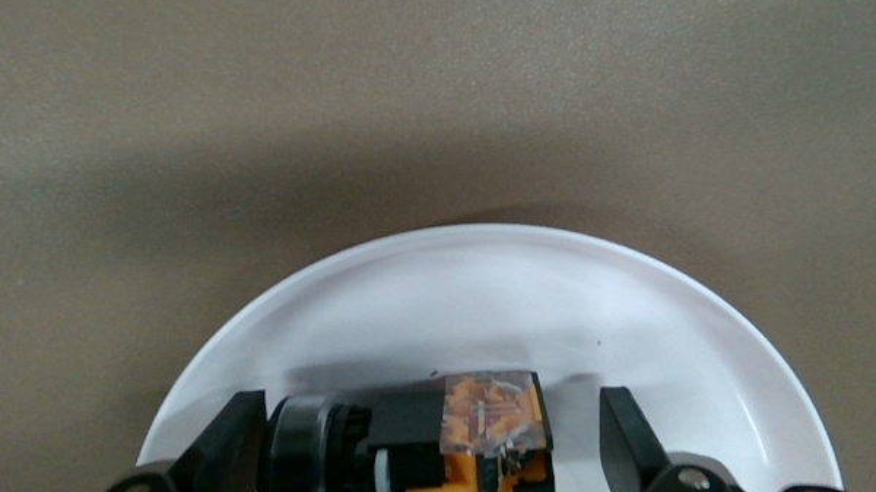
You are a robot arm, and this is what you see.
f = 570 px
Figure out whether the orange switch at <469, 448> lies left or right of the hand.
Easy: right.

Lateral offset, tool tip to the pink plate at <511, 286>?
2.1 cm to the right, more or less.

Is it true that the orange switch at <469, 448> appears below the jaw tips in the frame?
Yes.

